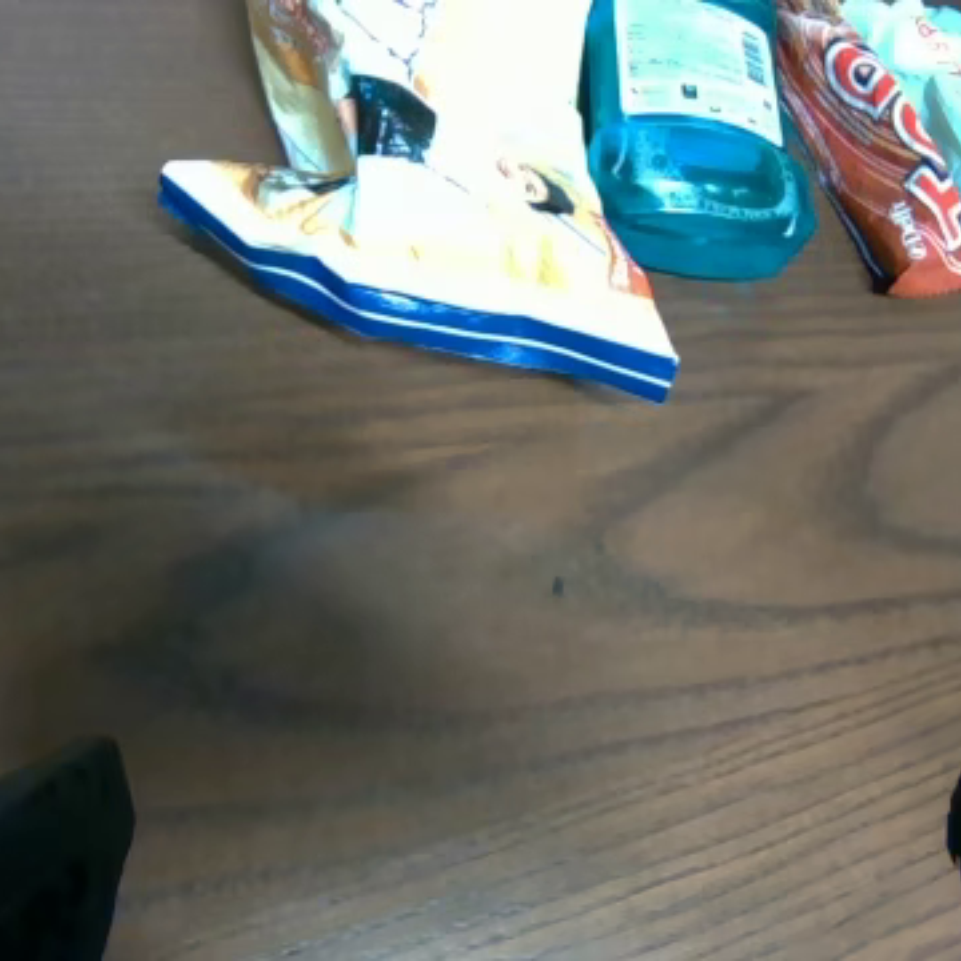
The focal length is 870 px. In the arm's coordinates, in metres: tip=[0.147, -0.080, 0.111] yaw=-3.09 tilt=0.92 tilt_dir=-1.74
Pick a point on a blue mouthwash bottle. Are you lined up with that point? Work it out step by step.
Blue mouthwash bottle: pixel (695, 172)
Spot straight below the gripper: (380, 837)
Offset right in the picture ≈ 0.076 m
Offset up in the picture ≈ 0.192 m
Picture right, in the arm's axes = (cos(yaw), sin(yaw)) = (cos(-3.09), sin(-3.09)) = (-0.999, -0.052)
Picture up, in the arm's axes = (-sin(yaw), cos(yaw)) = (0.052, -0.999)
Move = offset right × picture right + offset up × picture up = 0.076 × (-0.999, -0.052) + 0.192 × (0.052, -0.999) = (-0.066, -0.196) m
Target = tip + move = (0.147, -0.080) + (-0.066, -0.196) = (0.081, -0.276) m
Distance to move = √((-0.066)² + (-0.196)²) = 0.207 m
Lined up (within 0.02 m)? 0.207 ≥ 0.02, so no
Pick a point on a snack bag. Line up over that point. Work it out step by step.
Snack bag: pixel (428, 230)
Spot straight below the gripper: (380, 837)
Offset right in the picture ≈ -0.008 m, ignoring height (the point only appears right of the landing spot because of the viewpoint)
Offset up in the picture ≈ 0.127 m
Picture right, in the arm's axes = (cos(yaw), sin(yaw)) = (cos(-3.09), sin(-3.09)) = (-0.999, -0.052)
Picture up, in the arm's axes = (-sin(yaw), cos(yaw)) = (0.052, -0.999)
Move = offset right × picture right + offset up × picture up = -0.008 × (-0.999, -0.052) + 0.127 × (0.052, -0.999) = (0.015, -0.126) m
Target = tip + move = (0.147, -0.080) + (0.015, -0.126) = (0.162, -0.206) m
Distance to move = √(0.015² + (-0.126)²) = 0.127 m
Lined up already (within 0.02 m)? 0.127 ≥ 0.02, so no
